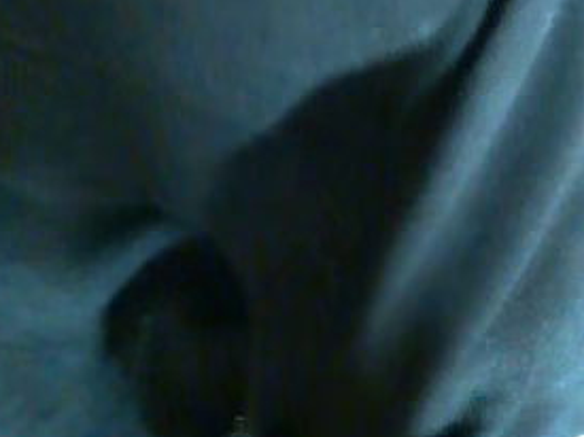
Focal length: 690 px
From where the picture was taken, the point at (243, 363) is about 15 centimeters away.
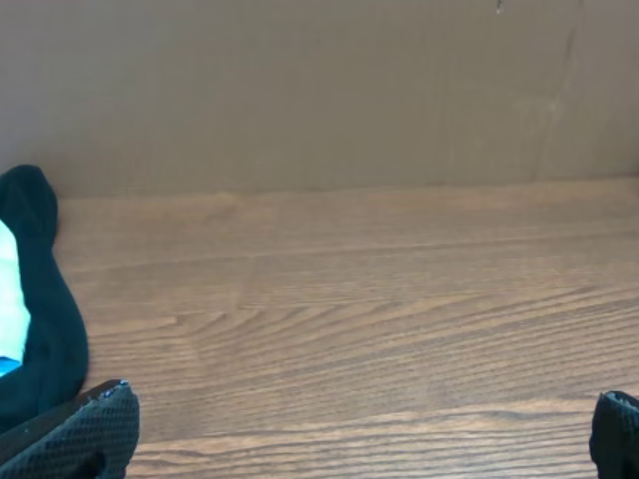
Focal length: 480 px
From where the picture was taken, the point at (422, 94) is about 56 centimeters away.
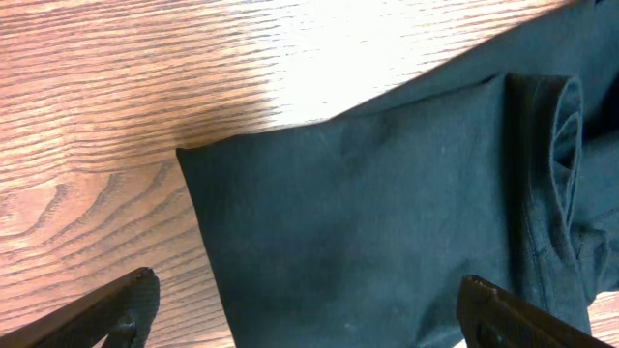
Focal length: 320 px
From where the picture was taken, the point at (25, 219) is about 18 centimeters away.
